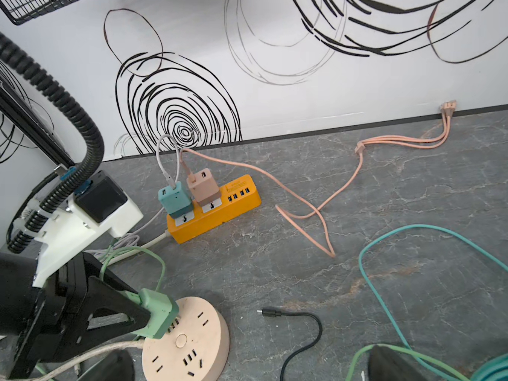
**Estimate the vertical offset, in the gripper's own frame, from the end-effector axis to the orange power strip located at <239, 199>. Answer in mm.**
down: 75 mm

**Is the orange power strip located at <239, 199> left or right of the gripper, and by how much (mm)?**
left: 13 mm

